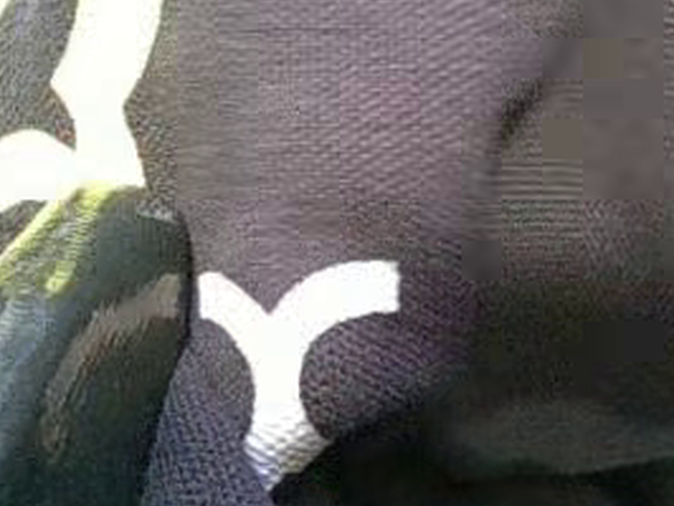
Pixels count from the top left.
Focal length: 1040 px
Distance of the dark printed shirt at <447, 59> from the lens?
9.4 centimetres

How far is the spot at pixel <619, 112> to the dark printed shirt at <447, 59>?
1.8 centimetres

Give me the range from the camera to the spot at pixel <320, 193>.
9.5 centimetres

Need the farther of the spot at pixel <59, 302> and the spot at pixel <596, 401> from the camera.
The spot at pixel <596, 401>

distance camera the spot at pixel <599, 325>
10.7 centimetres

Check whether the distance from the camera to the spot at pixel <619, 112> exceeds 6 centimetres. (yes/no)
Yes

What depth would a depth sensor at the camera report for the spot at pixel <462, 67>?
9.4 centimetres

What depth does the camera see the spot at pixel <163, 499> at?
8.7 centimetres

